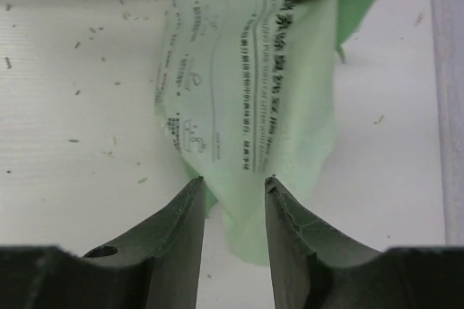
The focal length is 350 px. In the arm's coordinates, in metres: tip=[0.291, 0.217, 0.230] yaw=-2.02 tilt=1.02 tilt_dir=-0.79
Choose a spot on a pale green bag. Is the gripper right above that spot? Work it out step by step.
Pale green bag: pixel (244, 84)
Going straight down, the gripper lands at: (127, 170)
Gap right in the picture ≈ 0.043 m
Gap up in the picture ≈ 0.060 m
Picture right, in the arm's axes = (cos(yaw), sin(yaw)) = (cos(-2.02), sin(-2.02)) = (-0.434, -0.901)
Picture up, in the arm's axes = (-sin(yaw), cos(yaw)) = (0.901, -0.434)
Move = gap right × picture right + gap up × picture up = 0.043 × (-0.434, -0.901) + 0.060 × (0.901, -0.434) = (0.035, -0.065) m
Target = tip + move = (0.291, 0.217) + (0.035, -0.065) = (0.326, 0.152) m
Distance to move = √(0.035² + (-0.065)²) = 0.074 m
Lined up (within 0.02 m)? 0.074 ≥ 0.02, so no
